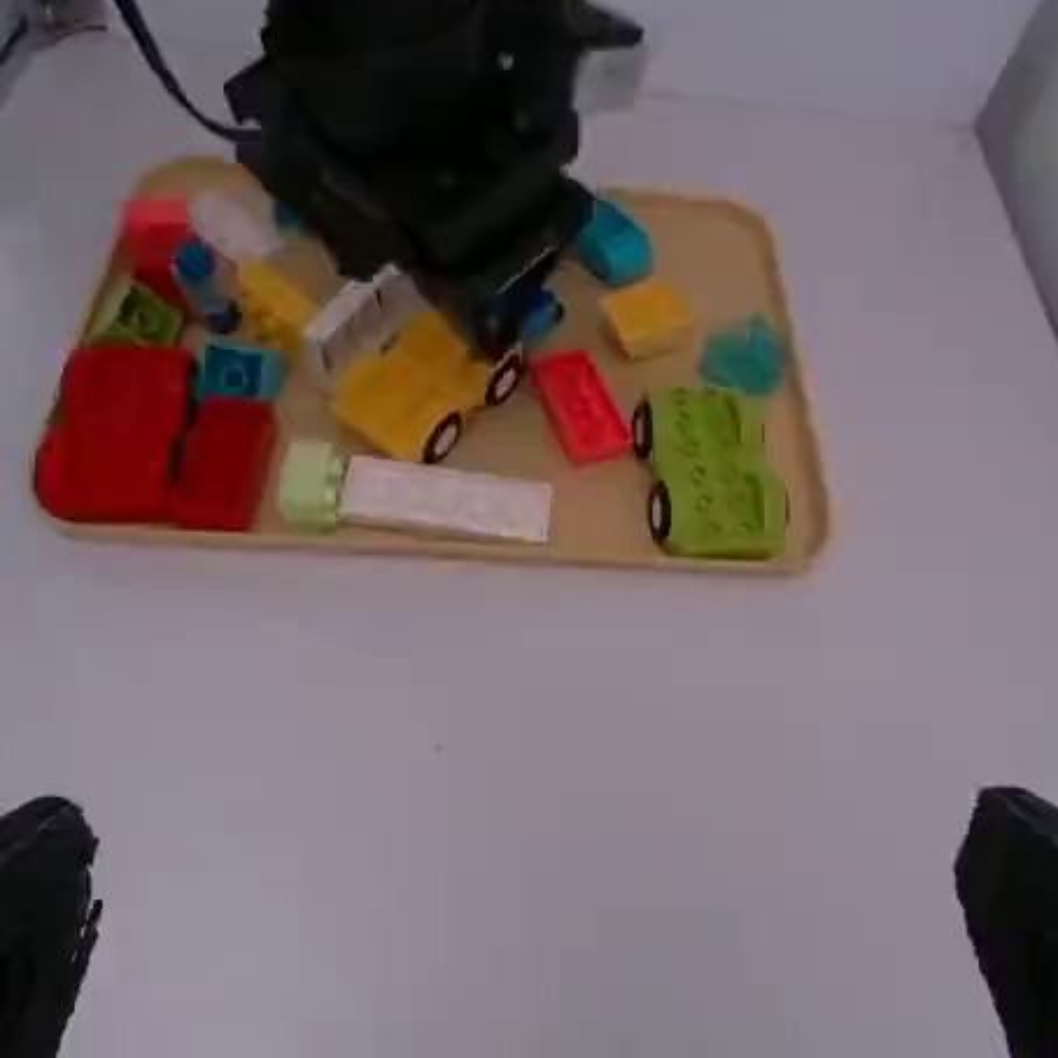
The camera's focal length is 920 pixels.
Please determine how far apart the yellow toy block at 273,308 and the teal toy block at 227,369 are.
approx. 41 millimeters
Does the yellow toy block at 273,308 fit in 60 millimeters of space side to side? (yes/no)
yes
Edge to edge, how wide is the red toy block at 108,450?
approx. 57 millimeters
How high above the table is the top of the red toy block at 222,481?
approx. 26 millimeters
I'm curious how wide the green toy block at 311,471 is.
approx. 26 millimeters
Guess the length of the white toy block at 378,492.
approx. 94 millimeters
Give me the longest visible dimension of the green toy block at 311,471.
approx. 40 millimeters
